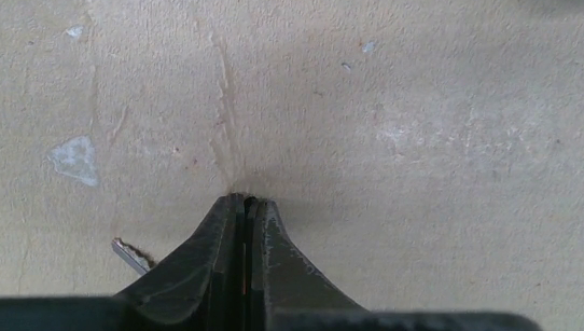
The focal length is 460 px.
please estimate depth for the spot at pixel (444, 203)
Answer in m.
0.149 m.

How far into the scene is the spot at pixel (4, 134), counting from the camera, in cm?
14.4 cm, roughly.

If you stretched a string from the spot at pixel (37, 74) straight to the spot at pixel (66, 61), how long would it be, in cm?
Straight line: 1.1 cm.

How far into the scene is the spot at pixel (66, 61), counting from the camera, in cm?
13.3 cm.

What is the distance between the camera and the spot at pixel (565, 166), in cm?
It's 14.3 cm away.

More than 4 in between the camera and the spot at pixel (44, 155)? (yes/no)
yes

